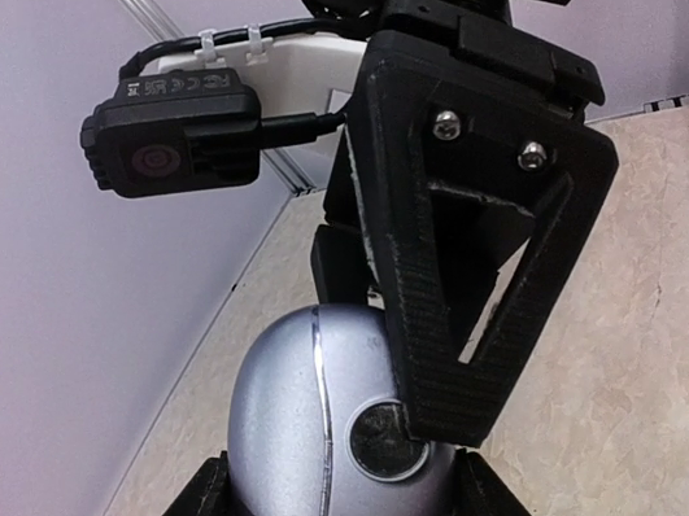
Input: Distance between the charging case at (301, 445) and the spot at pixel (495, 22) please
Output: approx. 0.109 m
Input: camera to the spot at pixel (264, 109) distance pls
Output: approx. 0.139 m
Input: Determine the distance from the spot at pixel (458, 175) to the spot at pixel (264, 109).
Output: approx. 0.070 m
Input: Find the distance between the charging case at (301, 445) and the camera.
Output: approx. 0.079 m
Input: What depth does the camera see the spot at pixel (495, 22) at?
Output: approx. 0.103 m
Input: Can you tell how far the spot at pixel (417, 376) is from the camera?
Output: approx. 0.080 m
